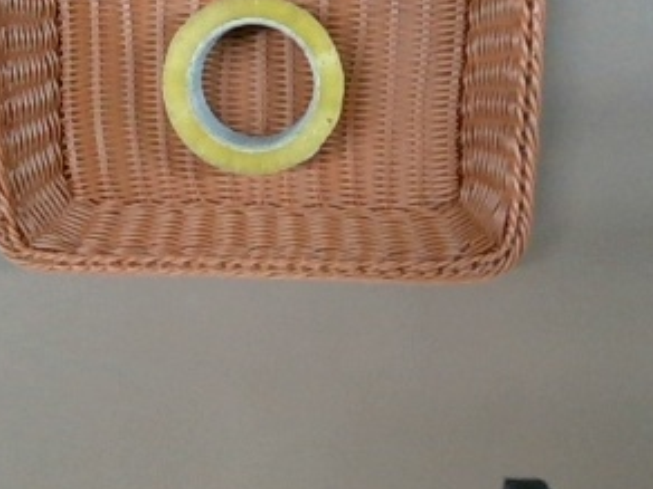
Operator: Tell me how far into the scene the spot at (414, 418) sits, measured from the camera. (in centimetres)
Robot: 64.1cm, roughly.
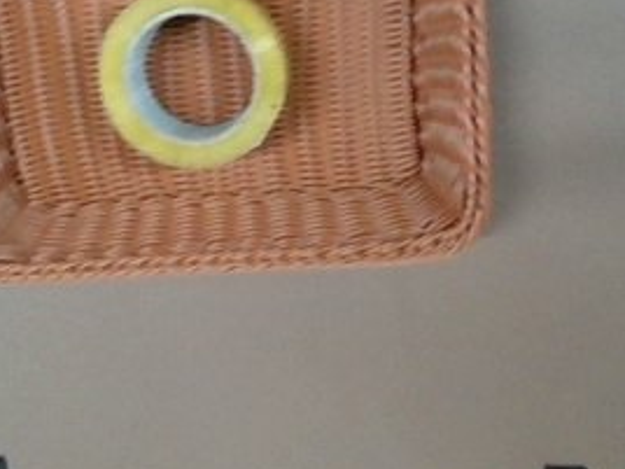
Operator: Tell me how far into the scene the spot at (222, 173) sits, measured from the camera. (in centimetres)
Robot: 61.0cm, roughly.
